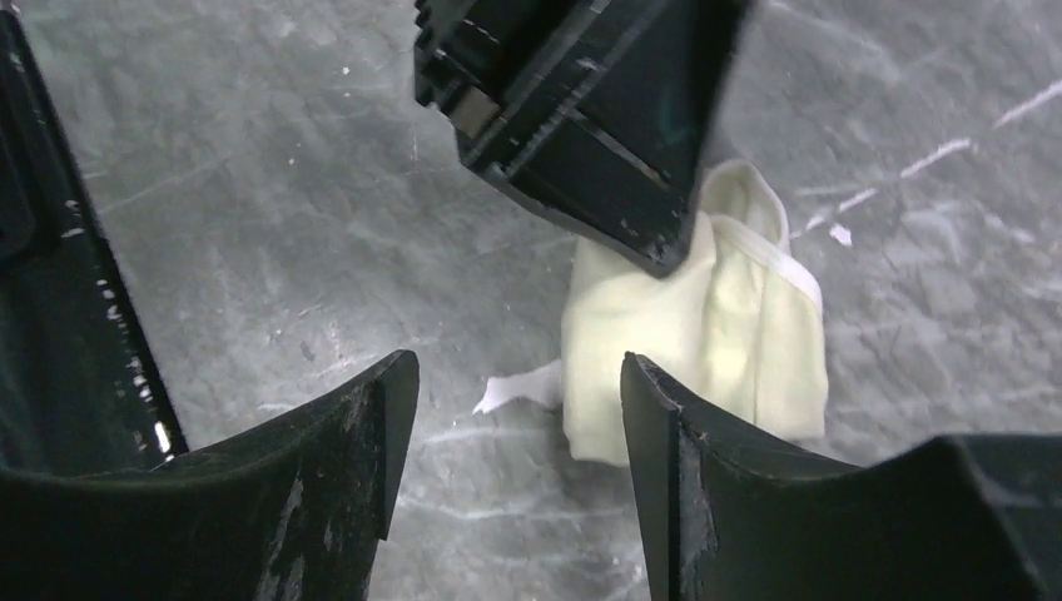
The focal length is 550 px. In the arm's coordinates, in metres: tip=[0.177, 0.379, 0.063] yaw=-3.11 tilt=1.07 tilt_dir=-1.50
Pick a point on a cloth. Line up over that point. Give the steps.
Cloth: at (724, 319)
Where the gripper would land: (536, 377)
Error right in the image ≈ 0.066 m
Error up in the image ≈ 0.019 m
Image right, in the arm's axes = (cos(yaw), sin(yaw)) = (cos(-3.11), sin(-3.11)) = (-1.000, -0.032)
Image up, in the arm's axes = (-sin(yaw), cos(yaw)) = (0.032, -1.000)
Move = error right × image right + error up × image up = 0.066 × (-1.000, -0.032) + 0.019 × (0.032, -1.000) = (-0.065, -0.021) m
New position = tip + move = (0.177, 0.379) + (-0.065, -0.021) = (0.112, 0.358) m
Distance to move = √((-0.065)² + (-0.021)²) = 0.068 m
Lined up to begin with (within 0.02 m)? 0.068 ≥ 0.02, so no
